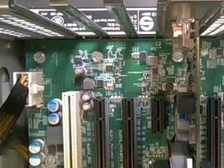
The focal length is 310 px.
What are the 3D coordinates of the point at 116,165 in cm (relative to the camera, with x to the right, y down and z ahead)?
(0.4, 6.0, 23.0)

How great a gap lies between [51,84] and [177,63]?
0.093 meters

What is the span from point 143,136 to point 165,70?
0.051m

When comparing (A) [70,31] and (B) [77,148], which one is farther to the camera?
(B) [77,148]

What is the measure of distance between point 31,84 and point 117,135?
0.229 feet

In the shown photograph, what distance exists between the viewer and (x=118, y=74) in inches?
9.05

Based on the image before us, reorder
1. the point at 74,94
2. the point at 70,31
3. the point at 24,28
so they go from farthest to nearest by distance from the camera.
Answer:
the point at 74,94 → the point at 70,31 → the point at 24,28

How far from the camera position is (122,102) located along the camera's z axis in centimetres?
22.5

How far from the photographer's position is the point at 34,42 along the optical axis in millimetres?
238

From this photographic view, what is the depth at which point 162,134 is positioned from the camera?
22.6cm

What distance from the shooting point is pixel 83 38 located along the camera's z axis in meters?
0.232

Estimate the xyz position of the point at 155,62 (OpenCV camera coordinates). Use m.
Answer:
(0.032, -0.015, 0.225)

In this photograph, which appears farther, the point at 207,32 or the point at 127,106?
the point at 127,106

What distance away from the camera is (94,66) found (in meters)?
0.232

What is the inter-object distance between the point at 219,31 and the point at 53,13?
0.098 m

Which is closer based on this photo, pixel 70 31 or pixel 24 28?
pixel 24 28

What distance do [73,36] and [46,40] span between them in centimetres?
2.4

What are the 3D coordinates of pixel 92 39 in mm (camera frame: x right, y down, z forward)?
(-13, -33, 232)

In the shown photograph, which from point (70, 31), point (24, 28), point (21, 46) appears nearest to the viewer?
point (24, 28)

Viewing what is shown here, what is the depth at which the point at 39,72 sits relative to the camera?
0.233 meters

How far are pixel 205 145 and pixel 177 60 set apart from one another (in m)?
0.066

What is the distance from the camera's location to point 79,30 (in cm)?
20.2

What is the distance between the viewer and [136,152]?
22.6cm
